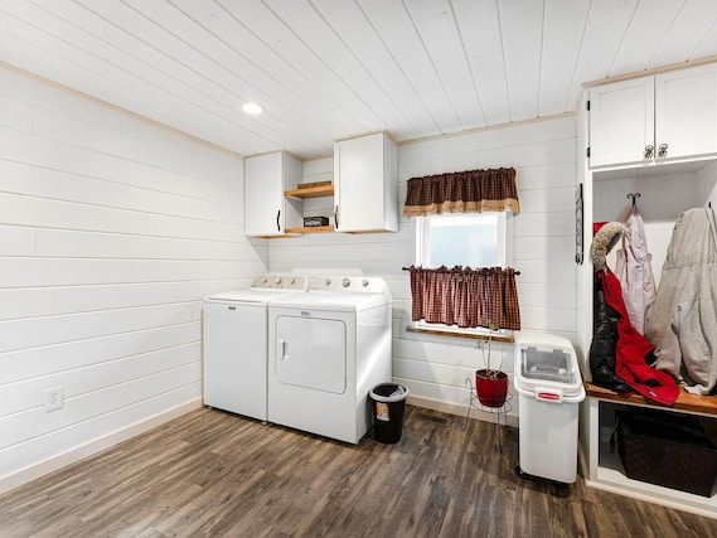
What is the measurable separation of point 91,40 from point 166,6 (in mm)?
545

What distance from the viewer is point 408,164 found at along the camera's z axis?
2986 mm

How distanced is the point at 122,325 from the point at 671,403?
340 cm

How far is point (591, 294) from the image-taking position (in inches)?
79.5

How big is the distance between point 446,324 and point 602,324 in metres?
1.10

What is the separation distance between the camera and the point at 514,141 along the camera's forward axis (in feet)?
8.50

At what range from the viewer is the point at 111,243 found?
2.32 metres

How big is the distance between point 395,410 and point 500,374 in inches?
32.8

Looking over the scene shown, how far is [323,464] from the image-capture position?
215 cm

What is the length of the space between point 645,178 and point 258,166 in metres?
3.18

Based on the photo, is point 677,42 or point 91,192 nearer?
point 677,42

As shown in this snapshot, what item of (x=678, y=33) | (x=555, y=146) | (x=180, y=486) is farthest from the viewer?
(x=555, y=146)

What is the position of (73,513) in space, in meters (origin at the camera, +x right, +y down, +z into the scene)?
(-1.48, 1.27, 1.71)

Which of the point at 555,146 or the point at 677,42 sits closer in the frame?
the point at 677,42

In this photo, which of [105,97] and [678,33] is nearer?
[678,33]

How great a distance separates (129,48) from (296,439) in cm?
263

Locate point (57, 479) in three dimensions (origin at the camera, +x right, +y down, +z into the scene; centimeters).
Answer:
(-180, 126, 197)

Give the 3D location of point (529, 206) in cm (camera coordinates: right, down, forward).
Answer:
(134, -49, 254)

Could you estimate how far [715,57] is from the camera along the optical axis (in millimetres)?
1704

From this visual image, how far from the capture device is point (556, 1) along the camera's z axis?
1.38 m

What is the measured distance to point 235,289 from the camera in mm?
3294

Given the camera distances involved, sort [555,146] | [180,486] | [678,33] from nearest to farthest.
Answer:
1. [678,33]
2. [180,486]
3. [555,146]

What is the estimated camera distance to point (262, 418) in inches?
105
